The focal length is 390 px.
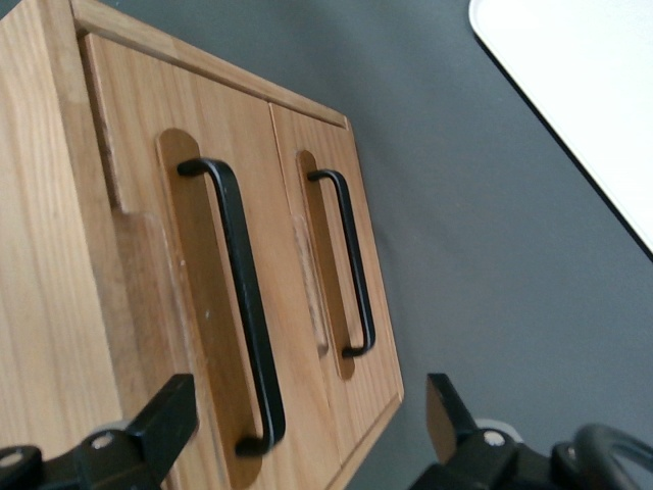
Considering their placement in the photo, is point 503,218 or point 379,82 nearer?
point 503,218

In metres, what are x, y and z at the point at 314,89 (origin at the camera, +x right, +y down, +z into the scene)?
(-0.020, -0.190, 0.477)

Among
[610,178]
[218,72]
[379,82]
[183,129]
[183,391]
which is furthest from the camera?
[379,82]

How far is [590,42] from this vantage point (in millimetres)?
349

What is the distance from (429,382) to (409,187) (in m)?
0.331

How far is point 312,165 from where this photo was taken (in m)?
0.349

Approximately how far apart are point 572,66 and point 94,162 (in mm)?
397

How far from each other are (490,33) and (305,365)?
35.9 cm

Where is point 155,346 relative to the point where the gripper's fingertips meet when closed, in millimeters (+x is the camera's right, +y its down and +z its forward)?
(-69, -8, 21)

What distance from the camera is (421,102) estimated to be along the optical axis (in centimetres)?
42.2

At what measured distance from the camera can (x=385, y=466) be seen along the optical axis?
48.9cm

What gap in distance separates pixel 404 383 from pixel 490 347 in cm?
10.9

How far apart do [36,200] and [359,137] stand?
0.349m

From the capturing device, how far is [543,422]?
1.316 ft

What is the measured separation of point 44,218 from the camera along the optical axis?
6.59 inches

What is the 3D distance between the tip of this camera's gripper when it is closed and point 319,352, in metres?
0.157

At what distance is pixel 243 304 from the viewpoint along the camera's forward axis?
207 millimetres

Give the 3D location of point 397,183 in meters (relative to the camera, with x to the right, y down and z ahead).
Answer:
(0.075, -0.070, 0.444)

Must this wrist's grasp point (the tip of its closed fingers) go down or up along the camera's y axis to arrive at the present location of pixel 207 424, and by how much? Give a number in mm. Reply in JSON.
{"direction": "down", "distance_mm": 36}

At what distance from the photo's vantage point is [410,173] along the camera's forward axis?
1.430ft

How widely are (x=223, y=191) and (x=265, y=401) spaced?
0.371ft

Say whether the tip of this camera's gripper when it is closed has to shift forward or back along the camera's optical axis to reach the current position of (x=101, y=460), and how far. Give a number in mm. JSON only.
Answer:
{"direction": "back", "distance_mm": 63}

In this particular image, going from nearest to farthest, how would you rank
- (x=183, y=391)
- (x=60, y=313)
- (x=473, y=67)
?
(x=183, y=391) < (x=60, y=313) < (x=473, y=67)

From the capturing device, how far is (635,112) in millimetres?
341

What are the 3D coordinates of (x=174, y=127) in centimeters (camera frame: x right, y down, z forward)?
(-8.4, -6.4, 21.1)

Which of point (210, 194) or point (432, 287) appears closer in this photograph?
point (210, 194)
